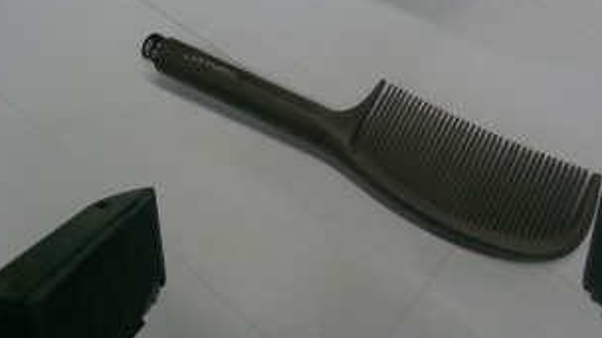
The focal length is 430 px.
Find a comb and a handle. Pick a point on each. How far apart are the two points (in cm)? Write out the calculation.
Comb: at (503, 198), depth ~ 18.1 cm
Handle: at (294, 113), depth ~ 19.5 cm
Difference across the image ~ 9.7 cm
Depth difference = 19.5 - 18.1 = 1.4 cm
Total distance = sqrt(difference across the image**2 + depth difference**2) = sqrt(9.7**2 + 1.4**2) = 9.8 cm
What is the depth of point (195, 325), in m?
0.181
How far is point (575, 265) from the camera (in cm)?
17.2
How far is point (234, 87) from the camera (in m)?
0.201
